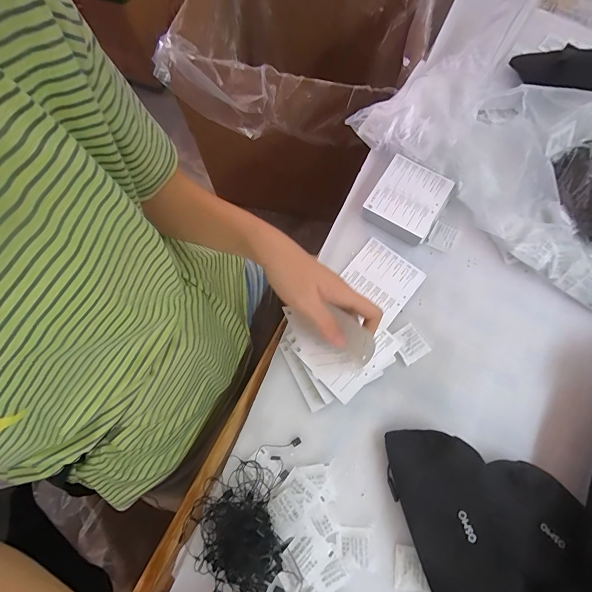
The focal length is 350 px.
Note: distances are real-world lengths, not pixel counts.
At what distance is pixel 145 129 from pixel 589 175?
1.736 feet

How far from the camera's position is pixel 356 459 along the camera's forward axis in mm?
393

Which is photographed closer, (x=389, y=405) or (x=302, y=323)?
(x=302, y=323)

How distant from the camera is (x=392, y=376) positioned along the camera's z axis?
1.383 ft

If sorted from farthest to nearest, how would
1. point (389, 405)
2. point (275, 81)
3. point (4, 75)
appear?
point (275, 81)
point (389, 405)
point (4, 75)

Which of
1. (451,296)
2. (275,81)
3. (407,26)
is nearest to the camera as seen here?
(451,296)

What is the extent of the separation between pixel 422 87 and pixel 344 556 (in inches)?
22.67

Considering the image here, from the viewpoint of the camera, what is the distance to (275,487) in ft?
1.24

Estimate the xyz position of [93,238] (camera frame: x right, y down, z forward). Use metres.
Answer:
(-0.145, -0.042, 0.248)

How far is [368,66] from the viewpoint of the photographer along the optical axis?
1053 millimetres

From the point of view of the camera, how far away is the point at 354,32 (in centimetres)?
103.7

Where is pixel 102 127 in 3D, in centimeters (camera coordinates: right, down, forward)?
(-14.1, -12.3, 25.2)

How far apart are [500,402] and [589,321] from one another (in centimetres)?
15.8

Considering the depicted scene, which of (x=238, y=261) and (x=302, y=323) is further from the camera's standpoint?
(x=238, y=261)

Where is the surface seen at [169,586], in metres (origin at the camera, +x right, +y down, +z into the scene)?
(-0.132, 0.303, 0.359)

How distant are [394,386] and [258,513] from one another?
207 millimetres

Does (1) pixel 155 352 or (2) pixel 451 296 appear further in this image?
(2) pixel 451 296

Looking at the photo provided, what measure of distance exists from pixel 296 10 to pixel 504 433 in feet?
4.07

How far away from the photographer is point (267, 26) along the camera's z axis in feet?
3.61

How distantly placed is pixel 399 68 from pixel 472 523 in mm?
1092

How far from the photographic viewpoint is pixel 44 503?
1.768 ft

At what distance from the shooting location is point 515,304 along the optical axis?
45.1 cm

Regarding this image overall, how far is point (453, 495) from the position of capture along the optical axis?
0.35 metres
